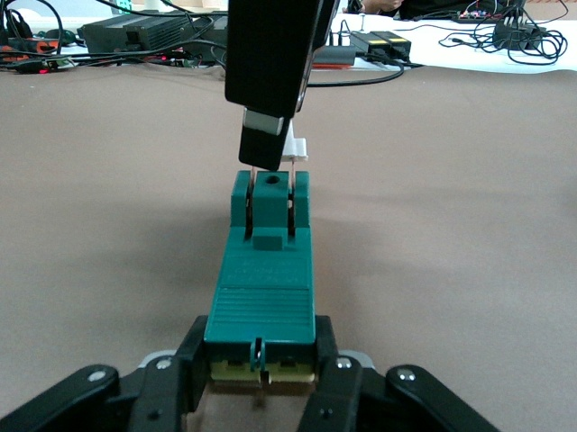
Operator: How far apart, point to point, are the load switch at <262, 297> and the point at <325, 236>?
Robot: 8.9 cm
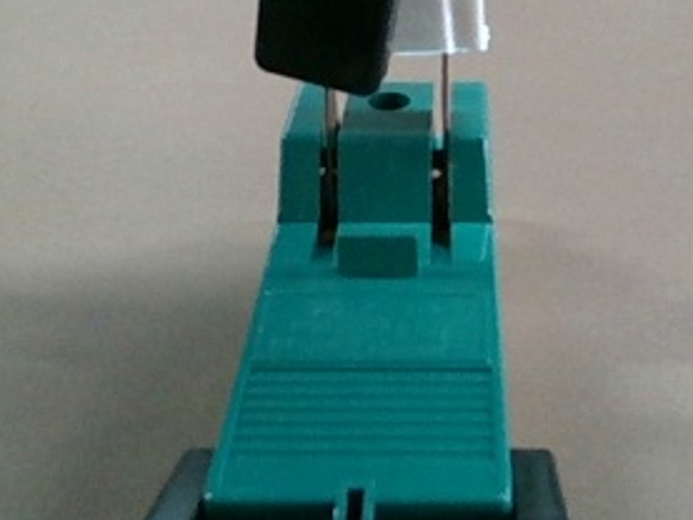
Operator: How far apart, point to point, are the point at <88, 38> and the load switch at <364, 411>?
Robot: 26.2 cm
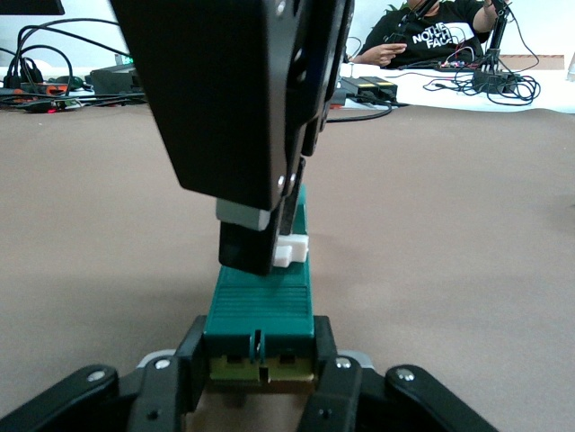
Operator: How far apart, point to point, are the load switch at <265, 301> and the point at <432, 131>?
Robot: 42.3 cm
